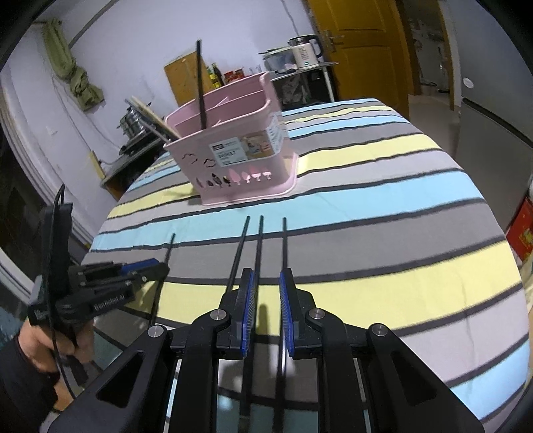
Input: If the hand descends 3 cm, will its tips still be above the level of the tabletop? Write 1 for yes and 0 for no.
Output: 1
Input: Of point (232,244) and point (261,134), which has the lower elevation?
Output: point (232,244)
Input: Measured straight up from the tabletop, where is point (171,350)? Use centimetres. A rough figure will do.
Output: about 9 cm
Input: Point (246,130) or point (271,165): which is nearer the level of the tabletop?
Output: point (271,165)
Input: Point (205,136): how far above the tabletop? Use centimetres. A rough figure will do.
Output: about 10 cm
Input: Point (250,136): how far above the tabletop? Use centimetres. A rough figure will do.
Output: about 8 cm
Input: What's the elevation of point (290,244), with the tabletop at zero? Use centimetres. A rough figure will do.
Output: about 0 cm
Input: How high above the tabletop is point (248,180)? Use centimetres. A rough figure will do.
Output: about 2 cm
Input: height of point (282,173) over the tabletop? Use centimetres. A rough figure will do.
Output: about 2 cm
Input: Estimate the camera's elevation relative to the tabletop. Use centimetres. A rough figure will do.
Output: about 16 cm
